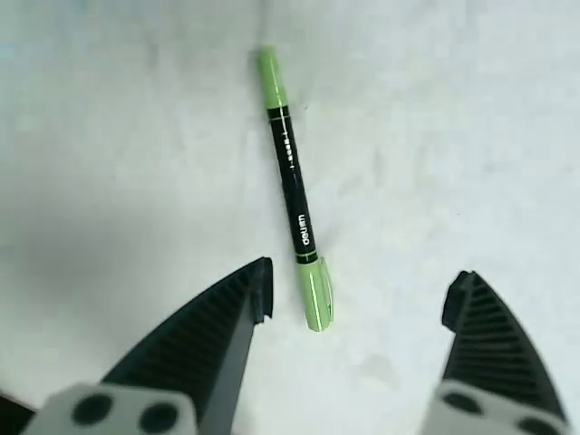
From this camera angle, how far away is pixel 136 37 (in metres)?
0.175

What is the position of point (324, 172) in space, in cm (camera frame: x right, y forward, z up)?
(1.2, 19.1, 2.1)

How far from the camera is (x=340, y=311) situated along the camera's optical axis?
22.0cm

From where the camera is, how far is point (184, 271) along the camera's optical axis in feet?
0.697

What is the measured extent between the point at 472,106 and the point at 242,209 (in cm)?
11.4

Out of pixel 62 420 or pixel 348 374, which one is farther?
pixel 348 374

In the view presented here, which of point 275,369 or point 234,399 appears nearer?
point 234,399

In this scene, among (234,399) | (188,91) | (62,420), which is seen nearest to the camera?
(62,420)

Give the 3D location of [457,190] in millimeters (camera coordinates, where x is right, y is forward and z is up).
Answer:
(74, 192, 13)

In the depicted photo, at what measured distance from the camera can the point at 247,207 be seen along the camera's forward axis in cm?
19.9

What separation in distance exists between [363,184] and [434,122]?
0.041 meters

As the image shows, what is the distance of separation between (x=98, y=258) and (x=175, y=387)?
0.502ft

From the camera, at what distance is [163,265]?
21.2 cm

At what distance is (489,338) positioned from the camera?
96 mm

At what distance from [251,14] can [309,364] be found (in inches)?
7.12

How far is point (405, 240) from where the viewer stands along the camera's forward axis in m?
0.203

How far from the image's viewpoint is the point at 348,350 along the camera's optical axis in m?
0.229

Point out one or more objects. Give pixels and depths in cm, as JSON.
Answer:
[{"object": "green pen", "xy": [294, 200], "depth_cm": 19.3}]
